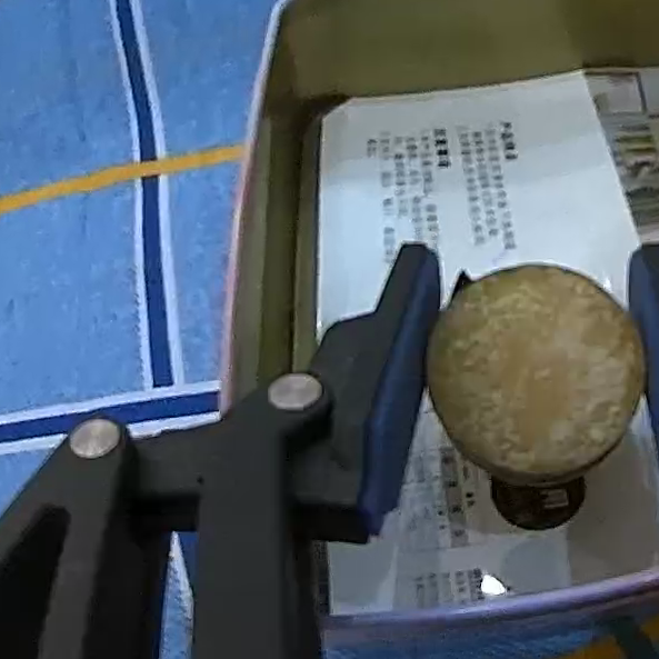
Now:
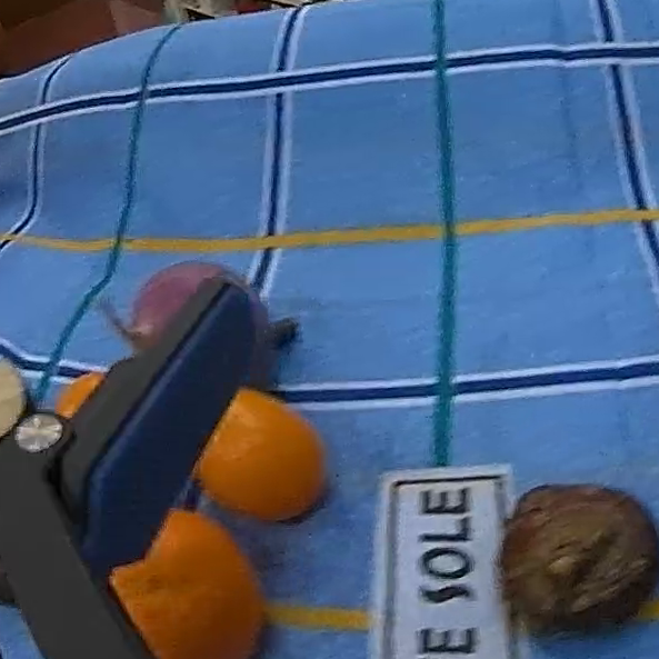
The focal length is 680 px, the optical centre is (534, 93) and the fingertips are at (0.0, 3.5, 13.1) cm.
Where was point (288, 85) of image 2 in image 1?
out of view
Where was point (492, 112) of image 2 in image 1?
out of view
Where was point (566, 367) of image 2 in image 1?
[40, 411]
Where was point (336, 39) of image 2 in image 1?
out of view
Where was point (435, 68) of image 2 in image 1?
out of view
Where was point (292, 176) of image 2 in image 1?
out of view
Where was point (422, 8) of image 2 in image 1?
out of view
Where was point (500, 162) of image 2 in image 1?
out of view
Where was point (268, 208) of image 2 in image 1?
out of view
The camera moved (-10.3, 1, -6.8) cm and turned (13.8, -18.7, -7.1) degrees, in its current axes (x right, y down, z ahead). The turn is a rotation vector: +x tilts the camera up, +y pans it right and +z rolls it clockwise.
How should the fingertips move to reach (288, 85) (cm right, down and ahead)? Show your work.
Same point in image 1: out of view, so can't triangulate
Depth by eye ≈ 30.7 cm
Right of the camera ≈ -11.6 cm
Down from the camera ≈ -0.4 cm
Offset = (right, down, depth) − fingertips = (-11.6, -0.4, 30.7) − (0.0, 3.5, 13.1) = (-11.6, -3.9, 17.6) cm
Between the fingers? no
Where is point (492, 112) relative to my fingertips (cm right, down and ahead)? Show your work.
Same point in image 1: out of view, so can't triangulate
Depth by eye ≈ 29.8 cm
Right of the camera = (x − centre x) × depth ÷ focal length = (492 − 534) × 29.8 ÷ 680 = -1.8 cm
Down from the camera = (y − centre y) × depth ÷ focal length = (112 − 93) × 29.8 ÷ 680 = 0.8 cm
Offset = (right, down, depth) − fingertips = (-1.8, 0.8, 29.8) − (0.0, 3.5, 13.1) = (-1.8, -2.7, 16.7) cm
Between the fingers? no
